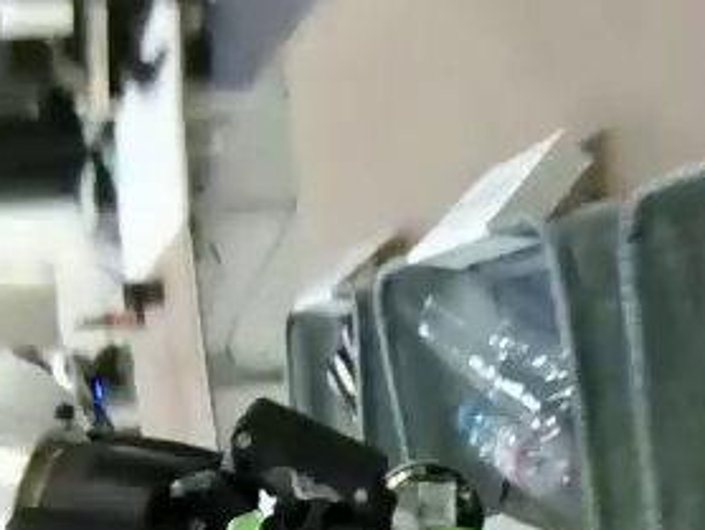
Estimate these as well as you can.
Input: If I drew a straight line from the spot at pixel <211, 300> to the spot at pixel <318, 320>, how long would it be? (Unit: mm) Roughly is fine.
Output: 1149
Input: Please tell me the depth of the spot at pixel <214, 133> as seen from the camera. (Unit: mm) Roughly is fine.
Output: 2273
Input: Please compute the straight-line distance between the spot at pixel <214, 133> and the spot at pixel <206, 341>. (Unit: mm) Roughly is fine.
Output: 513
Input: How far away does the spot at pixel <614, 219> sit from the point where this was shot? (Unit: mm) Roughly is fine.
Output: 536
